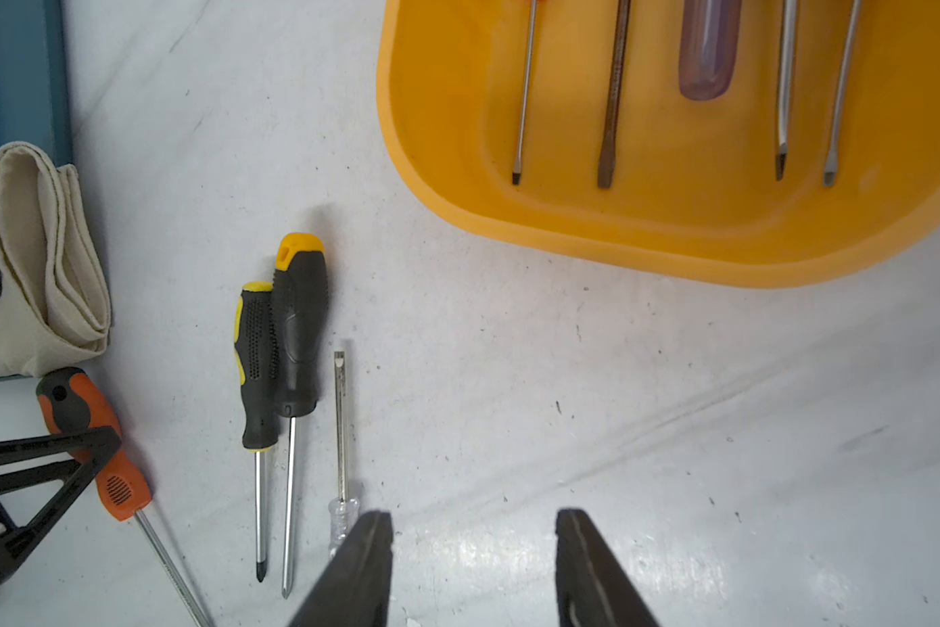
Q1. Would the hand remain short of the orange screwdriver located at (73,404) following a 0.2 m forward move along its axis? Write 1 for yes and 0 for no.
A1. 0

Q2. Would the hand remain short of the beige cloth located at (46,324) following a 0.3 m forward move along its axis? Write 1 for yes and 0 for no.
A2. 0

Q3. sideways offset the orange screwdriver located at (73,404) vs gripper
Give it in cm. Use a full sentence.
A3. Lining my fingers up with the orange screwdriver located at (73,404) takes a sideways move of 25.0 cm left.

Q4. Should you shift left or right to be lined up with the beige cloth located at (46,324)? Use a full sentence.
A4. Compared with the jaws, the beige cloth located at (46,324) is off to the left.

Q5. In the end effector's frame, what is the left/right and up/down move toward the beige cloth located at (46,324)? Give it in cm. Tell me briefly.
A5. It's 26.3 cm left and 6.1 cm down.

